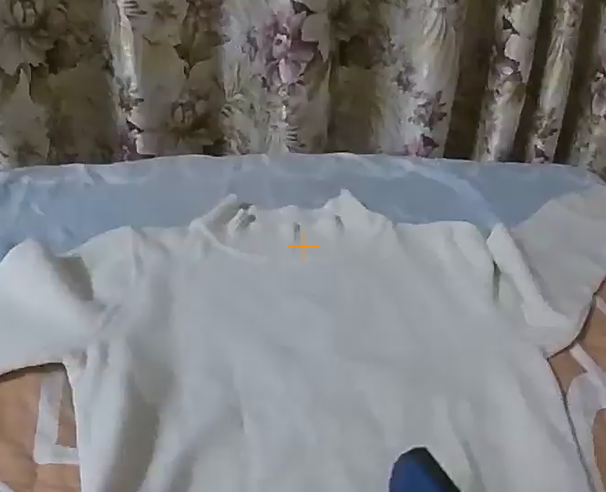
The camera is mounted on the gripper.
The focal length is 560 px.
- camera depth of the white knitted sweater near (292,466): 35 centimeters.
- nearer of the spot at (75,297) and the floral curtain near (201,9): The spot at (75,297).
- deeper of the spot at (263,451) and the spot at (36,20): The spot at (36,20).
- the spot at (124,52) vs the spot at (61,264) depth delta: 29 centimeters.
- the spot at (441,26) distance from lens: 74 centimeters.
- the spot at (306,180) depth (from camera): 65 centimeters.
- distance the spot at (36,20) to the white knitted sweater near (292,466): 70 centimeters.
